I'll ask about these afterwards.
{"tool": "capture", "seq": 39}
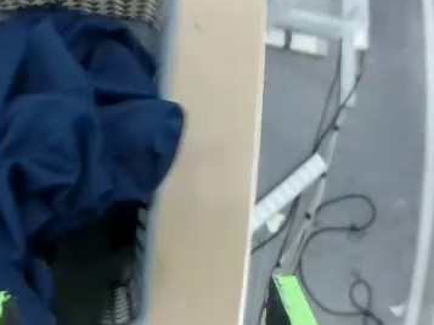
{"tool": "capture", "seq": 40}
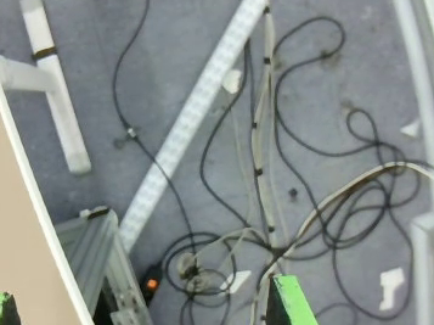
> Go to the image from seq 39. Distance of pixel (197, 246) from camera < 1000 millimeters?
Yes.
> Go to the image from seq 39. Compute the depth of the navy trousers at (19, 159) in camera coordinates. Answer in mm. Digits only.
246
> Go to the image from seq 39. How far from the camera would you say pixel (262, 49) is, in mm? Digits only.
483
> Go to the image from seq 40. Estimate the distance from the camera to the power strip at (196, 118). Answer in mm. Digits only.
1214
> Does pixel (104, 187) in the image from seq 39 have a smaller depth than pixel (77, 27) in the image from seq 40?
Yes.
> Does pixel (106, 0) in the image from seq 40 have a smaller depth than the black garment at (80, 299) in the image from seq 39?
No.
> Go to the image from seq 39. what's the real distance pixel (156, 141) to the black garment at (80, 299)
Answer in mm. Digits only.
130
